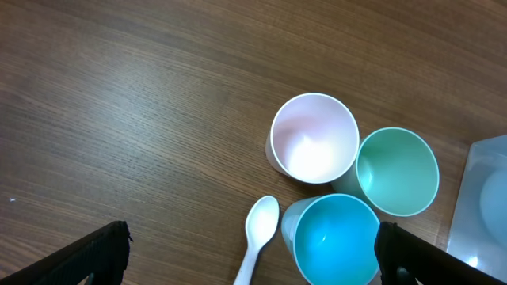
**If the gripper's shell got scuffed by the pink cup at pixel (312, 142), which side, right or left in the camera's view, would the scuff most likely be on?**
Right

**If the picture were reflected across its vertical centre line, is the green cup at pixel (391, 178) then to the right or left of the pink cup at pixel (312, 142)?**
Left

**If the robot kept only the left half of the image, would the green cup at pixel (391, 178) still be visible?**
No

